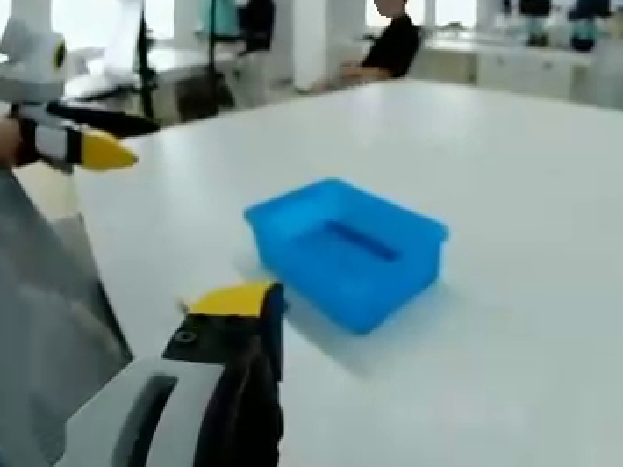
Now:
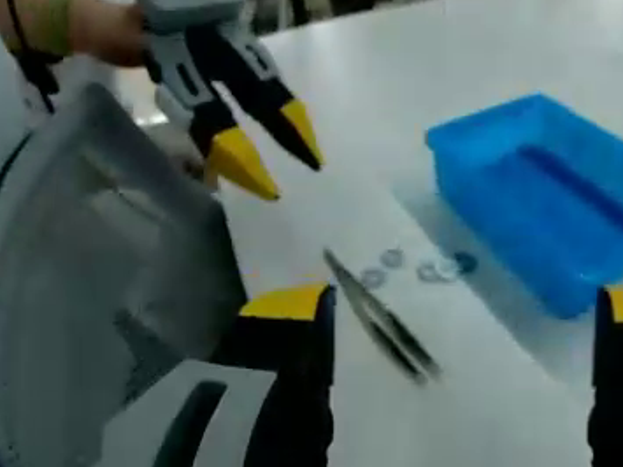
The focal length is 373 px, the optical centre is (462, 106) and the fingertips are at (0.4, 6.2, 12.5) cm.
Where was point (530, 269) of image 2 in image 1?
[328, 302]
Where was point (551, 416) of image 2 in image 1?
[359, 406]
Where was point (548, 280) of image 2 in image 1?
[336, 304]
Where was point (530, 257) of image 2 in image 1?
[327, 294]
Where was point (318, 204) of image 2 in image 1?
[168, 269]
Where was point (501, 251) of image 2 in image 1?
[308, 294]
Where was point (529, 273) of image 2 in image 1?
[327, 305]
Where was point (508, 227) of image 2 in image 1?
[312, 276]
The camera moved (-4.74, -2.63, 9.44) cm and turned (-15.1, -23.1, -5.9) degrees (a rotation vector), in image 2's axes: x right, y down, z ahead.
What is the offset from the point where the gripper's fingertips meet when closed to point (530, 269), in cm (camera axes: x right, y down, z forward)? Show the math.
Same point in image 1: (328, 302)
Lens distortion: too large to triangulate
Depth by eye ≈ 20.6 cm
Right of the camera ≈ 4.1 cm
Down from the camera ≈ 9.8 cm
Offset = (right, down, depth) - fingertips = (4.1, 9.8, 20.6) - (0.4, 6.2, 12.5) = (3.7, 3.6, 8.1) cm
If I closed now, would that point be between the fingertips? no
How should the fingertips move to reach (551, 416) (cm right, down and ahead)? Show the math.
Same point in image 1: (359, 406)
Lens distortion: too large to triangulate
Depth by eye ≈ 13.7 cm
Right of the camera ≈ 4.6 cm
Down from the camera ≈ 15.9 cm
Offset = (right, down, depth) - fingertips = (4.6, 15.9, 13.7) - (0.4, 6.2, 12.5) = (4.2, 9.7, 1.2) cm
If I closed now, would that point be between the fingertips? no
